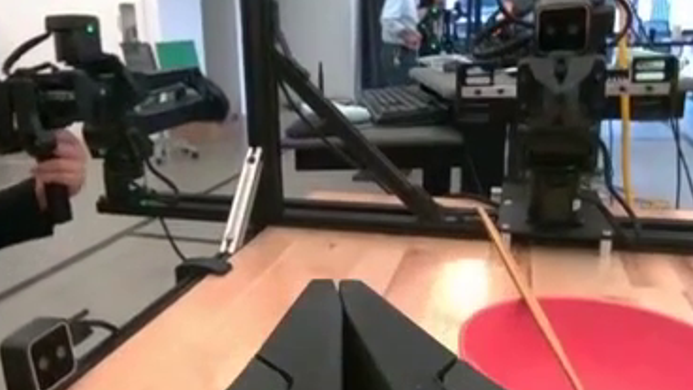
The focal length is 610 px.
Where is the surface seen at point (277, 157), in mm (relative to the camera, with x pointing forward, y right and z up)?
(814, -93, 50)

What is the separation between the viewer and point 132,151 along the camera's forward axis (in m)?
0.860

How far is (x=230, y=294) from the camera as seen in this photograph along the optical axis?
1.995 ft

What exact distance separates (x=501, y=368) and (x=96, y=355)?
1.033ft

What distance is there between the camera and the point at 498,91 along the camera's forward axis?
23.92 inches

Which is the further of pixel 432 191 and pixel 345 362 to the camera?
pixel 432 191

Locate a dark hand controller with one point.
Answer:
(96, 102)

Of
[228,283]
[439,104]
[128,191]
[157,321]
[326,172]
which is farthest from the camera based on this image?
[439,104]

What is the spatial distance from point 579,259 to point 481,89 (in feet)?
0.773

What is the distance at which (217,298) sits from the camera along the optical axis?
60.3 cm

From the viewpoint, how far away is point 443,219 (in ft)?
2.551

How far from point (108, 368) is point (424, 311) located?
284 mm

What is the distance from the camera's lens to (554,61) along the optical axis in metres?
0.562

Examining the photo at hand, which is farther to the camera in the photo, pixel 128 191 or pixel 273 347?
pixel 128 191

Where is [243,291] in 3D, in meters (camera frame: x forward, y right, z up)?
(0.618, -0.106, -0.098)

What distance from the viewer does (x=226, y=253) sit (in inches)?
28.14

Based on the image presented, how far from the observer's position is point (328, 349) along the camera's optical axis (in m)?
0.077

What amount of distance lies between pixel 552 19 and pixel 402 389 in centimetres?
57.7
